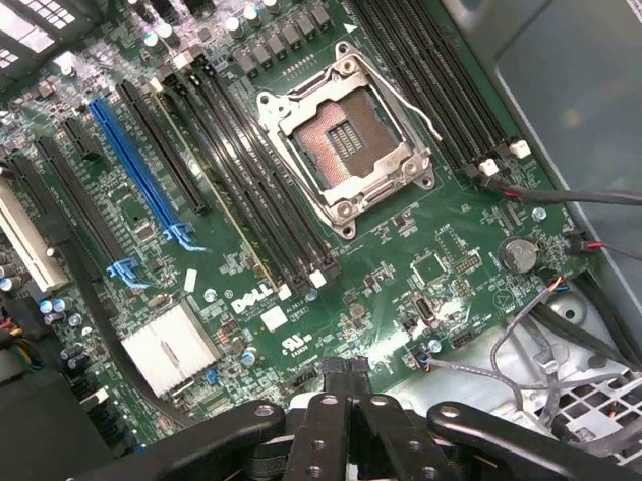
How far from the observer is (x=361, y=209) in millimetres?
239

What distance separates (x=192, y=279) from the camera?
0.817 ft

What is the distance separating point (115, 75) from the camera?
0.247 metres

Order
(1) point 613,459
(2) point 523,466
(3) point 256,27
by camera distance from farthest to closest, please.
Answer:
(3) point 256,27 > (1) point 613,459 > (2) point 523,466

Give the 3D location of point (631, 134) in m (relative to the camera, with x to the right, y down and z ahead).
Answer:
(0.135, -0.046, 0.174)

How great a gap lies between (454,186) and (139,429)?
25.1 cm

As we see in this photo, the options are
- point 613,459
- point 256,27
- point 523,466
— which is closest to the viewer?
point 523,466

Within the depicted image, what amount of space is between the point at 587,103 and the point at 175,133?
0.728 ft

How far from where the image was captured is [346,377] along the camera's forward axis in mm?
134

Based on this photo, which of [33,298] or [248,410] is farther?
[33,298]

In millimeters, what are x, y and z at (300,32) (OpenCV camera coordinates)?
(-12, -125, 241)

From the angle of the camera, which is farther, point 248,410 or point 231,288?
point 231,288

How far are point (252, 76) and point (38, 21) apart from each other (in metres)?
0.121

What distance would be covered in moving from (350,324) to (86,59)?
23.2 cm

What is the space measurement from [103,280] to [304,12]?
0.679 feet

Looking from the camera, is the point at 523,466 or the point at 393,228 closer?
the point at 523,466

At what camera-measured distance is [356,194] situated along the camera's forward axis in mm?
239

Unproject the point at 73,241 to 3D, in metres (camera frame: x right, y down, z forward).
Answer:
(-0.150, 0.001, 0.239)

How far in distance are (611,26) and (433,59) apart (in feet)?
0.321

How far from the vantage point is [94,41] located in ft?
0.809

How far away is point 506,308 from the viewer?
0.802ft

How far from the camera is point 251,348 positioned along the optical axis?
0.819 feet

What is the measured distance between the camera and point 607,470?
78 mm
